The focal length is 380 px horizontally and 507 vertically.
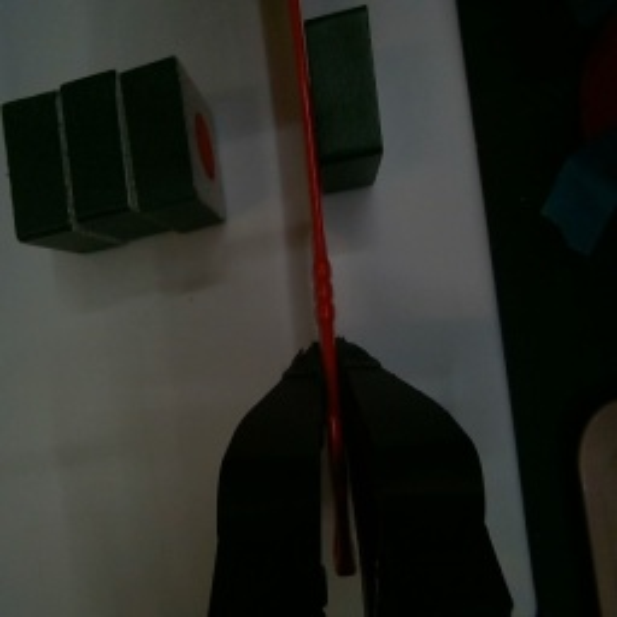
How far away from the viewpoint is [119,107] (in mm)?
123

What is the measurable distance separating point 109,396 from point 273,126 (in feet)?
0.365

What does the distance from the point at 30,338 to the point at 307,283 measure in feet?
0.411

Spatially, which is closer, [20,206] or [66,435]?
[20,206]

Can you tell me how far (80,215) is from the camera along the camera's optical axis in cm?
12.4

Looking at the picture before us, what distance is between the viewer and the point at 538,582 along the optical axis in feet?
0.486

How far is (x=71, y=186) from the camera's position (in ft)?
0.408

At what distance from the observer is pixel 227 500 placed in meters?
0.071

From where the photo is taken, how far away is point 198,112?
0.452 ft

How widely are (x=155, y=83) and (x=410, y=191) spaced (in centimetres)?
9.9

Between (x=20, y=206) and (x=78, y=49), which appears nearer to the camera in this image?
(x=20, y=206)

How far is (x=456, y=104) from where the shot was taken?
153mm

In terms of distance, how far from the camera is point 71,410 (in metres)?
0.164

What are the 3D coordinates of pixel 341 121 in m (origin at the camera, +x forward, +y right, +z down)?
(0.116, 0.009, -0.043)

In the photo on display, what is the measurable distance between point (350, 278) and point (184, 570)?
0.114m

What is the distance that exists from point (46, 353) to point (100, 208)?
0.074 metres

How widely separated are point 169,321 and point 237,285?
0.102 ft

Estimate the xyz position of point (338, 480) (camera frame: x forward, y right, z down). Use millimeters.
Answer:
(110, 8, 38)

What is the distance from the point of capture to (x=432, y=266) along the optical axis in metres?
0.153

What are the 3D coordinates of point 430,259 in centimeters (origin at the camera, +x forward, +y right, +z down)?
(15.3, 4.8, -1.5)

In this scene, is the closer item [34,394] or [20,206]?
[20,206]
